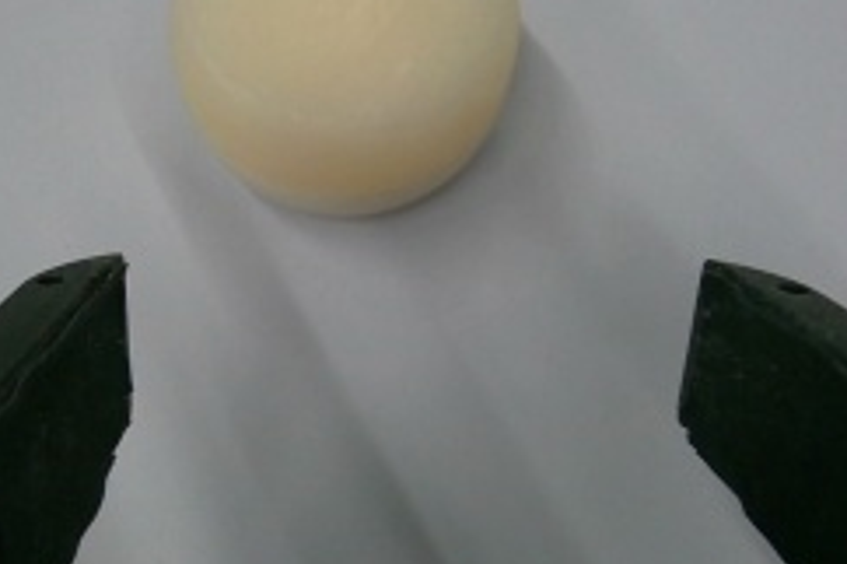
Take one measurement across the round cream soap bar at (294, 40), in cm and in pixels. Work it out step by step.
Real size: about 6.1 cm
Edge pixels: (173, 40), (519, 40)
Size in the image = 519 - 173 = 346 px
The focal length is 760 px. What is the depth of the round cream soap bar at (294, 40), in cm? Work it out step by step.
Depth = focal length * real size / size in the image = 760 * 6.1 / 346 = 13.4 cm
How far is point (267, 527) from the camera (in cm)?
13.5
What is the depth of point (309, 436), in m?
0.14
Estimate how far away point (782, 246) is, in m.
0.15
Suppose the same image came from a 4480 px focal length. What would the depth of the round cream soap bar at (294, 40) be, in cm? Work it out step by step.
Depth = focal length * real size / size in the image = 4480 * 6.1 / 346 = 79.0 cm
